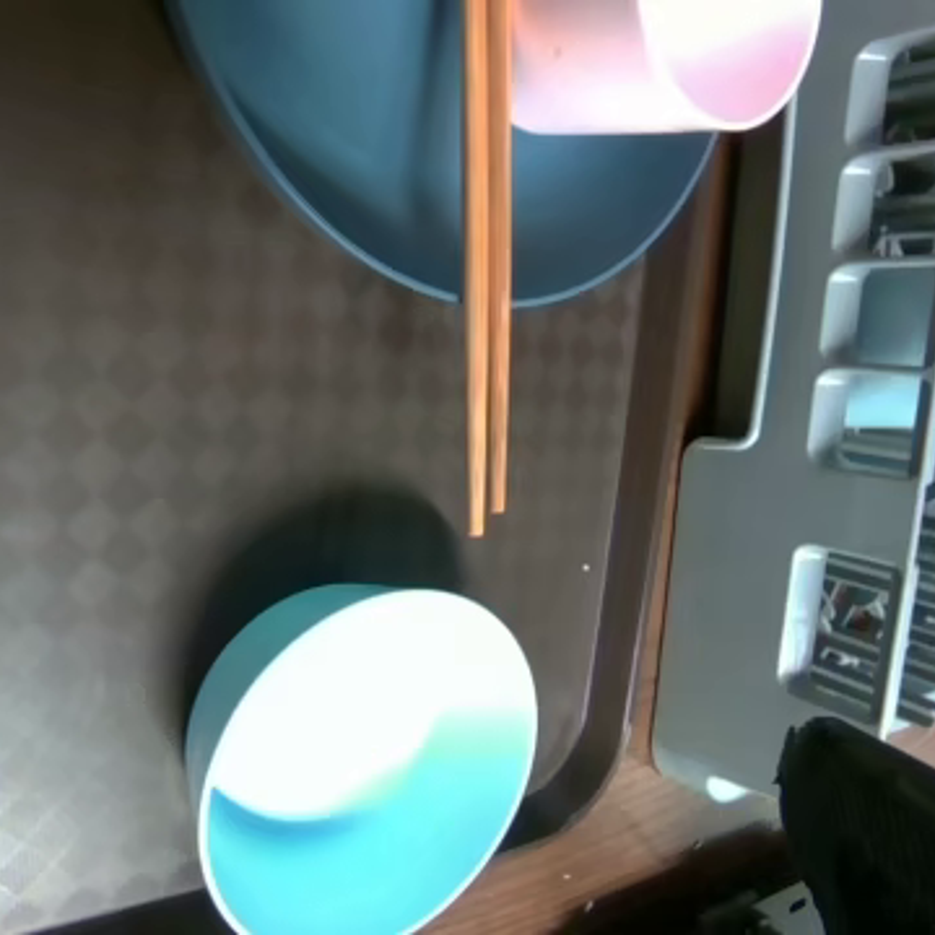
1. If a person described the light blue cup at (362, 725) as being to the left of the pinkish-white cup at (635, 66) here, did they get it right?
yes
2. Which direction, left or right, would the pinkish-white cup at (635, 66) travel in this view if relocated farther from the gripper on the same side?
right
